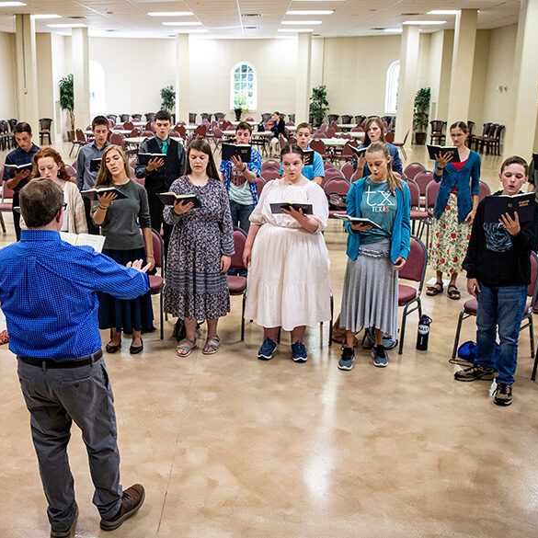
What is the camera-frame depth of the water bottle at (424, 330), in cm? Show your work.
Edge pixels: (425, 314), (420, 350)
True span across the line of sight ≈ 29.7 cm
Span in pixels = √((425 − 420)² + (350 − 314)²) = 36 px
Focal length ≈ 680 px
Distance from the camera = focal length × true span ÷ span in pixels = 680 × 29.7 ÷ 36 = 561.0 cm
